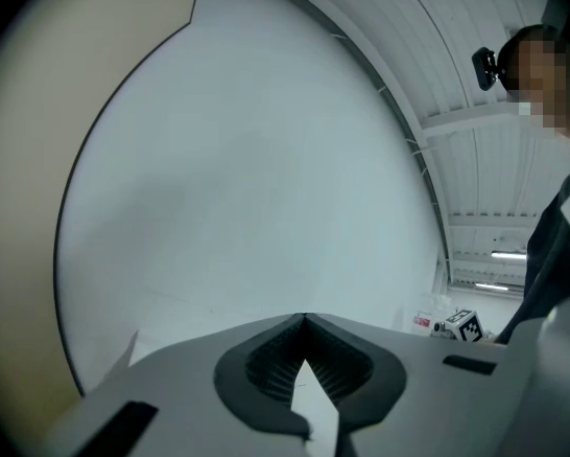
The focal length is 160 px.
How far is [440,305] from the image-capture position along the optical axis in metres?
0.761

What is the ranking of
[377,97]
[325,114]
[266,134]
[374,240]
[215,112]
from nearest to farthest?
[215,112] → [266,134] → [325,114] → [374,240] → [377,97]

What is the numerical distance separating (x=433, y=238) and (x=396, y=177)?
1.846m

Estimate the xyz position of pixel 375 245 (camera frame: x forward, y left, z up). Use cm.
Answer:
(85.6, -54.4, -9.8)

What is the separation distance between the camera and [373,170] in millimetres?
871

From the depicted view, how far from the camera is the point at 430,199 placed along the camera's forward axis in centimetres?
182.8

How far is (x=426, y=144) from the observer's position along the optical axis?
1154mm

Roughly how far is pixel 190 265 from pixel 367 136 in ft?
3.764

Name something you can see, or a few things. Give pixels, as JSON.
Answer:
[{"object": "beige panel", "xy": [31, 181]}]

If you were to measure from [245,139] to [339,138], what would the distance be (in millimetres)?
491

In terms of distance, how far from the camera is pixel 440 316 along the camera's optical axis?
28.88 inches

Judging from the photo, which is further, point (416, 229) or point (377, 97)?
point (416, 229)

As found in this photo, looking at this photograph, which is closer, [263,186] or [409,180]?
[263,186]

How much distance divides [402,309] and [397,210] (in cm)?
96.5

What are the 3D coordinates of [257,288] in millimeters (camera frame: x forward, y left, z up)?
(490, 92, -191)

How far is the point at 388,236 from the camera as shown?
959 millimetres

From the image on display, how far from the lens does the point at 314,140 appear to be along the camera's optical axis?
628mm

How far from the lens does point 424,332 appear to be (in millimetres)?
751
